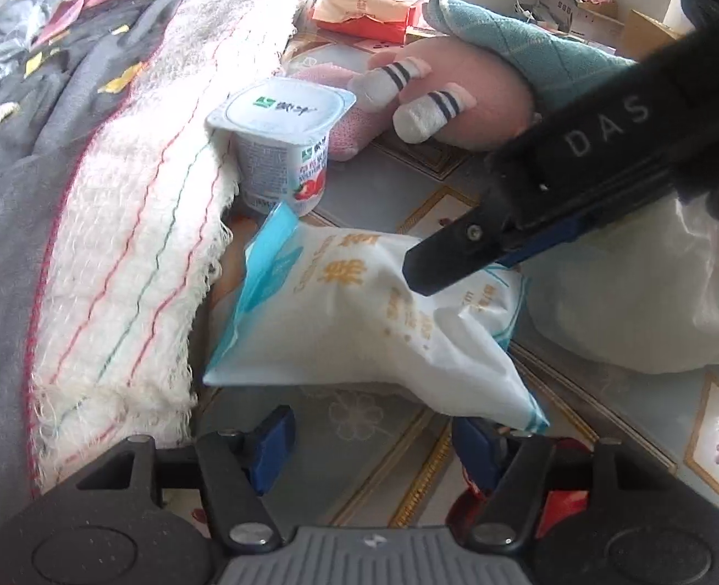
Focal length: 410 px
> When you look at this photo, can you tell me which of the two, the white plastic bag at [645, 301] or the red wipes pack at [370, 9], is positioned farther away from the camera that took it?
red wipes pack
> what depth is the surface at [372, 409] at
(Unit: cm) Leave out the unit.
17.7
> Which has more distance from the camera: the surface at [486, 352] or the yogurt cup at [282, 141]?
yogurt cup at [282, 141]
